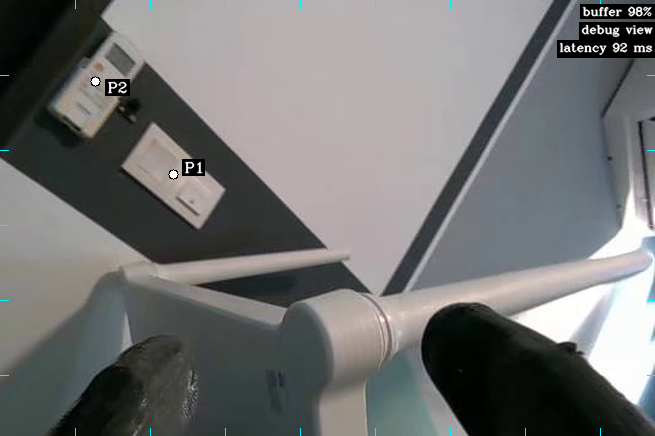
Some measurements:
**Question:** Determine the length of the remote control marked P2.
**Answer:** 4.9 inches

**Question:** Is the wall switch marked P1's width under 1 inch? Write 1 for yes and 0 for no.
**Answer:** 0

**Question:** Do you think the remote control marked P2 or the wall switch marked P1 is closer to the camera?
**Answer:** The remote control

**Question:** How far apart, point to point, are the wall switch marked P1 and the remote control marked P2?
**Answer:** 6.1 inches

